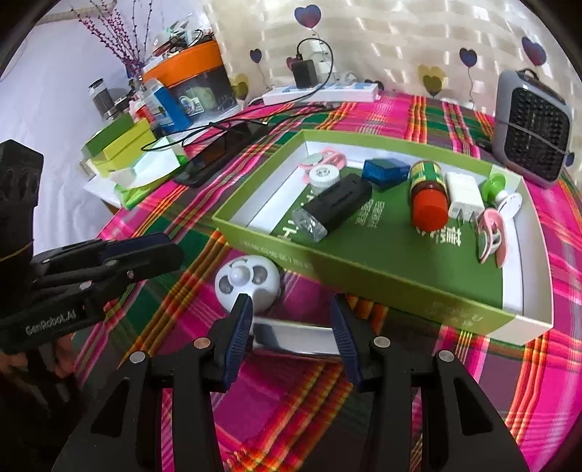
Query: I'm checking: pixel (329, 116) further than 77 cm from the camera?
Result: Nope.
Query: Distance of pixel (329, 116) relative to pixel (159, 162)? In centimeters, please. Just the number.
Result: 28.3
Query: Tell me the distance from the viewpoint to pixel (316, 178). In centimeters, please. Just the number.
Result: 18.4
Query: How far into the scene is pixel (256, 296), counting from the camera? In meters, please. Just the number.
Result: 0.135
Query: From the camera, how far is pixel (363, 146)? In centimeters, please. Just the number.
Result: 19.9
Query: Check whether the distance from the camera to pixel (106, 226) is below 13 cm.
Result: Nope.
